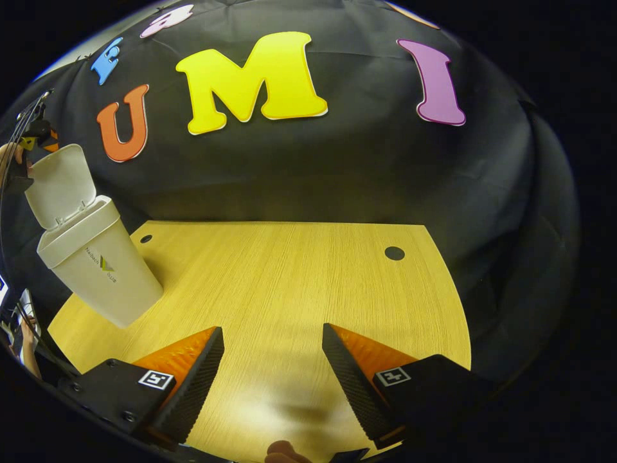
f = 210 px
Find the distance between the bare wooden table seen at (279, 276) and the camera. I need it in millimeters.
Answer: Roughly 446 mm
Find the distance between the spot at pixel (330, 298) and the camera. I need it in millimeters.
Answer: Roughly 394 mm
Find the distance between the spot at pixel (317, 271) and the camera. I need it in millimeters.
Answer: Roughly 458 mm
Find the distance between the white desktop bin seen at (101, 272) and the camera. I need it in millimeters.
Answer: Roughly 229 mm
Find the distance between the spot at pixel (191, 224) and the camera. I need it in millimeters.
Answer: Roughly 651 mm
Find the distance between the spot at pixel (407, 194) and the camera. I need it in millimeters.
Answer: Roughly 498 mm
